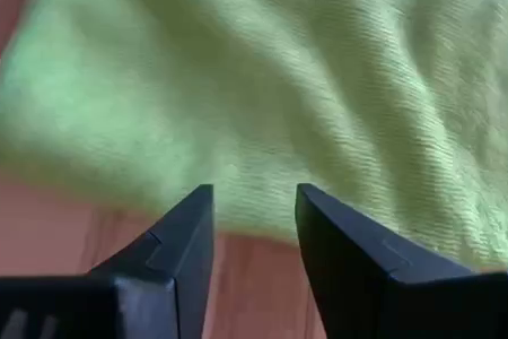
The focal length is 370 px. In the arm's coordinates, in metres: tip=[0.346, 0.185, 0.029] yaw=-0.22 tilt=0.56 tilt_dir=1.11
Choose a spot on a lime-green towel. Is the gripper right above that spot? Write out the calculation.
Lime-green towel: pixel (254, 62)
Spot straight below the gripper: (234, 200)
Offset right in the image ≈ 0.009 m
Offset up in the image ≈ 0.057 m
Image right, in the arm's axes = (cos(yaw), sin(yaw)) = (cos(-0.22), sin(-0.22)) = (0.976, -0.218)
Image up, in the arm's axes = (-sin(yaw), cos(yaw)) = (0.218, 0.976)
Move = offset right * image right + offset up * image up = 0.009 * (0.976, -0.218) + 0.057 * (0.218, 0.976) = (0.021, 0.054) m
New position = tip + move = (0.346, 0.185) + (0.021, 0.054) = (0.367, 0.239) m
Length of the move = sqrt(0.021^2 + 0.054^2) = 0.058 m
Lined up (within 0.02 m)? 0.058 >= 0.02, so no
